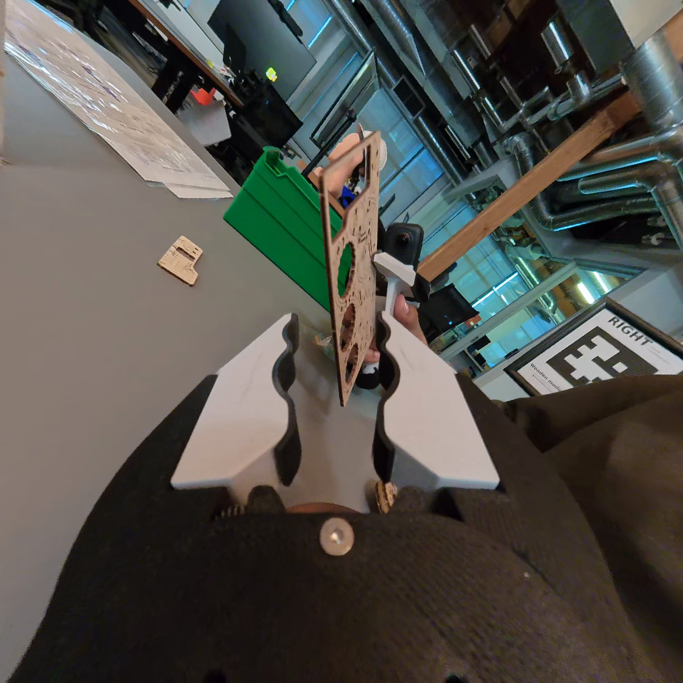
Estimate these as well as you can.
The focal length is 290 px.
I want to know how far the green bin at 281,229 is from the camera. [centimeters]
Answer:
Around 39.2cm
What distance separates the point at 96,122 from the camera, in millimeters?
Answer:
Around 287mm
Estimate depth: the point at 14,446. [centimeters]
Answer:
Around 10.0cm
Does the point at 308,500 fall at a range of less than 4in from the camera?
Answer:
No
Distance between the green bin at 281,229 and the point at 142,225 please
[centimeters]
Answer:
Around 18.4cm
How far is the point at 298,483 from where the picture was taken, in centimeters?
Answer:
Around 18.9cm
